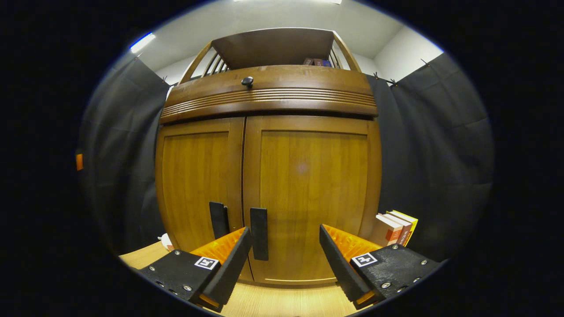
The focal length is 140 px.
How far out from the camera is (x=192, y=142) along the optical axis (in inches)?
11.59

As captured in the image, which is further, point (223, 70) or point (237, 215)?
point (223, 70)

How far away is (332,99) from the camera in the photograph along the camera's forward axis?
26.3cm

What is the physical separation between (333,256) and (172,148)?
41.1 centimetres

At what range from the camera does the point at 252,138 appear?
0.288 m

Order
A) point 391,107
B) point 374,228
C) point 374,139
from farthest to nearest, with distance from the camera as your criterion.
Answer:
point 391,107
point 374,228
point 374,139

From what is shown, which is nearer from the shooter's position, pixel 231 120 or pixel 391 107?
pixel 231 120

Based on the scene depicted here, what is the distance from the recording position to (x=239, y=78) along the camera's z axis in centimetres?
28.5

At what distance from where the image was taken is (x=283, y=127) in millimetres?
280

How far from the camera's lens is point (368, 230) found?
25.5 cm

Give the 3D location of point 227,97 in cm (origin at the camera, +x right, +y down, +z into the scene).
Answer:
(-13.1, -16.9, 28.0)

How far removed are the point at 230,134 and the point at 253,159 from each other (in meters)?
0.086

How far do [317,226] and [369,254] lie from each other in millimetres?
225

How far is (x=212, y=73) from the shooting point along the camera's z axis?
566 millimetres

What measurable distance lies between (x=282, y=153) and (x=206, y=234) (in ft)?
1.034

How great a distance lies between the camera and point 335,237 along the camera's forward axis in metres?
0.111

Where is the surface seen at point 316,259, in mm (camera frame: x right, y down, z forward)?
(82, 279, 266)
